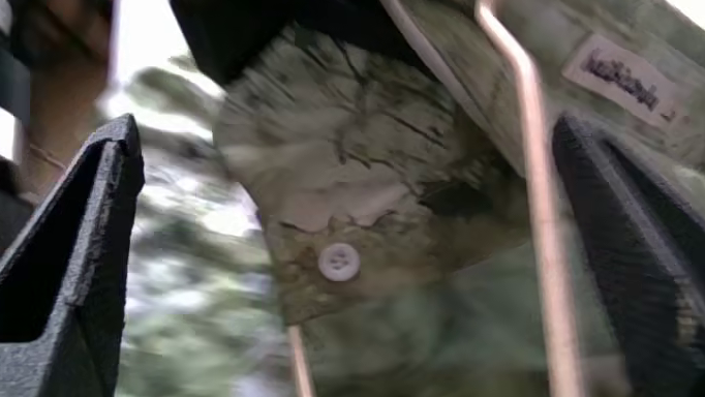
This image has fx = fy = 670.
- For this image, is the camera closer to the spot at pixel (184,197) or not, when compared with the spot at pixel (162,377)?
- No
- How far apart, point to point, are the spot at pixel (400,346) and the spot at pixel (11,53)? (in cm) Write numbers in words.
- Fifty-four centimetres
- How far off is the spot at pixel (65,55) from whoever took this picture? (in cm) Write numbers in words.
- One hundred fifty-two centimetres
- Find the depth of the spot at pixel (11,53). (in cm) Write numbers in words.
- Sixty-five centimetres
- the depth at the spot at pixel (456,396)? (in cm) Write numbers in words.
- Thirty-two centimetres
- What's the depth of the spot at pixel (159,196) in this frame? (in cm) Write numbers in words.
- Forty-six centimetres
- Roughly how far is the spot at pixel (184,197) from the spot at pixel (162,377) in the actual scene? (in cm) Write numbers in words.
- Twelve centimetres
